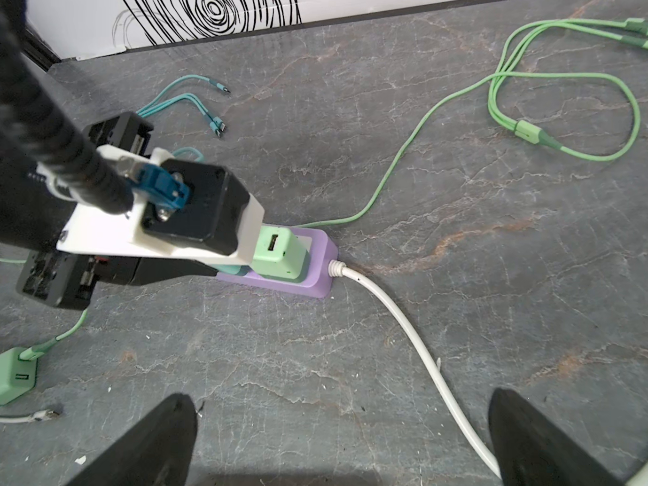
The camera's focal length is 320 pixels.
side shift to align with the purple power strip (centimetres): left 1.8
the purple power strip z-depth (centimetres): 25.4
